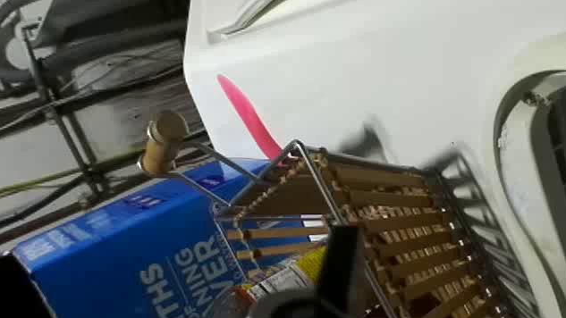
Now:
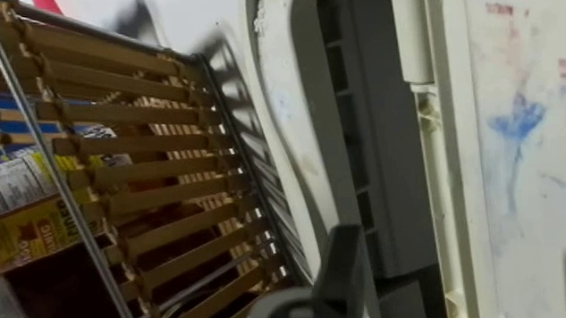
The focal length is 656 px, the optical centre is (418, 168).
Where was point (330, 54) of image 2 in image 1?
[557, 156]
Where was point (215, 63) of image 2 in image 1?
[448, 173]
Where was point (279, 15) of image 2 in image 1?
[521, 133]
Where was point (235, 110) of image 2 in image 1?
[467, 208]
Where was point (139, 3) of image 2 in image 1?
[368, 132]
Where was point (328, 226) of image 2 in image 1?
out of view
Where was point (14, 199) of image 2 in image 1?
hidden
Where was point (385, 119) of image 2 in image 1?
out of view
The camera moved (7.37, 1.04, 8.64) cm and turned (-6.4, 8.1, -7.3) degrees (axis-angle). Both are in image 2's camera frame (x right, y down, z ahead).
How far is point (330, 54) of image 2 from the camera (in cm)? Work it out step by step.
Same point in image 1: (557, 156)
Lens distortion: small
Without the rotation = (557, 156) rotated by (6.4, -8.1, 7.3) degrees = (468, 95)
Shift in x = 468 - 330 = 138 px
Pixels from centre = 468 - 418 = 50 px
Depth = (focal length × move right - pixels from centre × move ahead) / shift = (656 × 7.37 - 50 × 8.64) / 138 = (4834.72 - 432) / 138 = 4402.72 / 138 = 31.9 cm
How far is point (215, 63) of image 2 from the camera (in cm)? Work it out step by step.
Same point in image 1: (448, 173)
Lens distortion: small
Without the rotation = (448, 173) rotated by (6.4, -8.1, 7.3) degrees = (359, 97)
Shift in x = 359 - 215 = 144 px
Pixels from centre = 359 - 418 = -59 px
Depth = (focal length × move right - pixels from centre × move ahead) / shift = (656 × 7.37 - (-59) × 8.64) / 144 = (4834.72 - (-509.76)) / 144 = 5344.48 / 144 = 37.1 cm
